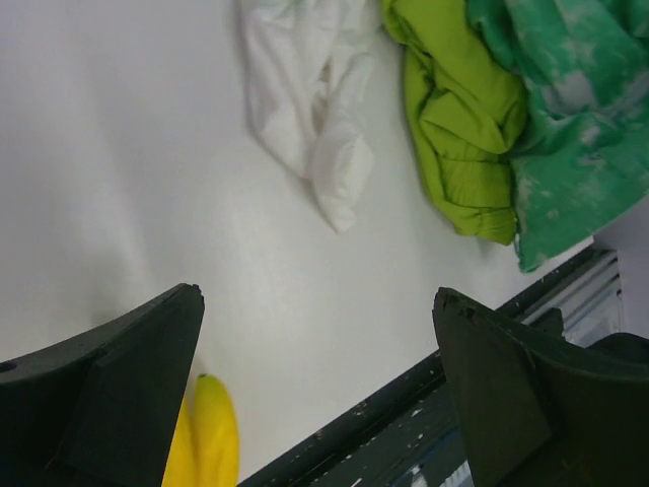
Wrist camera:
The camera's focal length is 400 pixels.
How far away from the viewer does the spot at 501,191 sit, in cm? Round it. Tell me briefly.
The range from the camera to the spot at 501,191 is 42 cm.

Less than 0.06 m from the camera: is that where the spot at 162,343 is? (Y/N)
N

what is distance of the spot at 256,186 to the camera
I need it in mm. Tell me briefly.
From the viewpoint of this photo, the spot at 256,186 is 311 mm away.

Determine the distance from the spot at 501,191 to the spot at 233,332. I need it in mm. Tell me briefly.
distance from the spot at 501,191 to the spot at 233,332 is roughly 307 mm

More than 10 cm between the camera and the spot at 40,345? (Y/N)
Y

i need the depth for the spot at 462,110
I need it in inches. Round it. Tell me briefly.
The spot at 462,110 lies at roughly 15 in from the camera.

